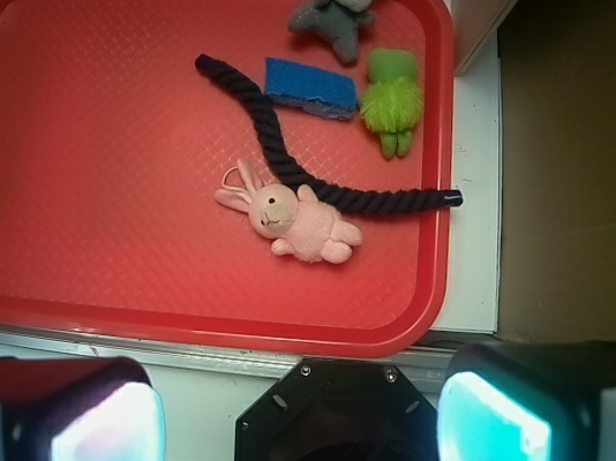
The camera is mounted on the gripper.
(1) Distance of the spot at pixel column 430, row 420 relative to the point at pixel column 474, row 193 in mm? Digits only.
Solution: 171
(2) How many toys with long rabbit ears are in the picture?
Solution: Just one
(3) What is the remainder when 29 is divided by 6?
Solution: The remainder is 5.
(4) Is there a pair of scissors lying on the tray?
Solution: No, there isn't
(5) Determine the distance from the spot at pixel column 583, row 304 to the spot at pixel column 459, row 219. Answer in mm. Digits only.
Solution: 109
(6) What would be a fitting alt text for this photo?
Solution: Soft toys, a sponge-like block and a piece of dark rope lie on a tray, seen from above.
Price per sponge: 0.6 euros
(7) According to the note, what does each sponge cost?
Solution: 0.6 euros
